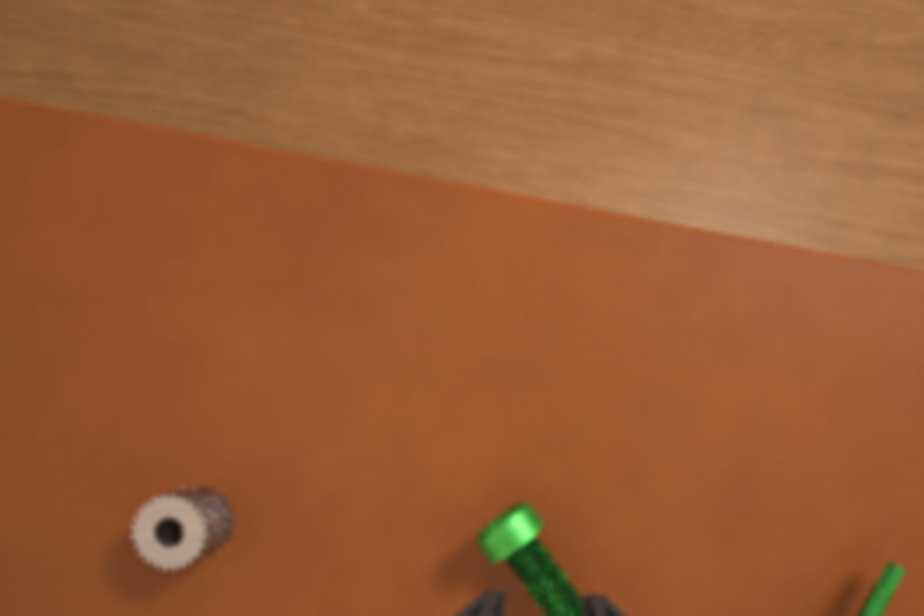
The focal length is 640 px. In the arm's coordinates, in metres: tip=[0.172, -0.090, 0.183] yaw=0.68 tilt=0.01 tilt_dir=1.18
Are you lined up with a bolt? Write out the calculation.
Bolt: pixel (540, 575)
Going straight down, the gripper lands at: (543, 531)
Error right in the picture: about -0.001 m
Error up in the picture: about -0.012 m
Picture right, in the arm's axes = (cos(yaw), sin(yaw)) = (cos(0.68), sin(0.68)) = (0.778, 0.629)
Picture up, in the arm's axes = (-sin(yaw), cos(yaw)) = (-0.629, 0.778)
Move = error right * picture right + error up * picture up = -0.001 * (0.778, 0.629) + (-0.012) * (-0.629, 0.778) = (0.007, -0.010) m
Goal = tip + move = (0.172, -0.090) + (0.007, -0.010) = (0.179, -0.100) m
Distance to move = sqrt(0.007^2 + (-0.010)^2) = 0.012 m
Lined up (within 0.02 m)? 0.012 < 0.02, so yes
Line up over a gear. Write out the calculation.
Gear: pixel (201, 523)
Going straight down, the gripper lands at: (543, 531)
Error right in the picture: about -0.126 m
Error up in the picture: about 0.004 m
Picture right, in the arm's axes = (cos(yaw), sin(yaw)) = (cos(0.68), sin(0.68)) = (0.778, 0.629)
Picture up, in the arm's axes = (-sin(yaw), cos(yaw)) = (-0.629, 0.778)
Move = error right * picture right + error up * picture up = -0.126 * (0.778, 0.629) + 0.004 * (-0.629, 0.778) = (-0.101, -0.076) m
Goal = tip + move = (0.172, -0.090) + (-0.101, -0.076) = (0.071, -0.166) m
Distance to move = sqrt((-0.101)^2 + (-0.076)^2) = 0.126 m
Lined up already (within 0.02 m)? 0.126 >= 0.02, so no
